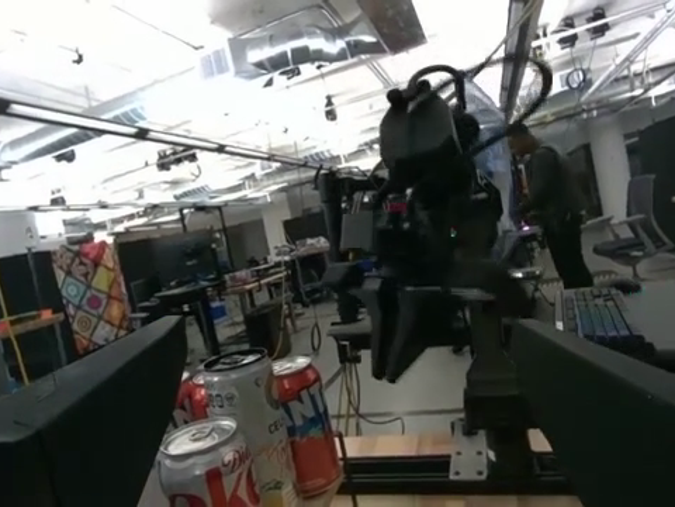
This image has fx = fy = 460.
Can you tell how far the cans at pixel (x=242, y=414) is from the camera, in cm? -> 34.4 cm
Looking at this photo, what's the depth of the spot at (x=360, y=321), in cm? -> 116.6 cm
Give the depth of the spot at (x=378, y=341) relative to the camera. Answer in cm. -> 39.3 cm
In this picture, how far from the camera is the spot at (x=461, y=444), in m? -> 0.719 m
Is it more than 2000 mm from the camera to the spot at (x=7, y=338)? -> yes
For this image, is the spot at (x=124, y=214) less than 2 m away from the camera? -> no
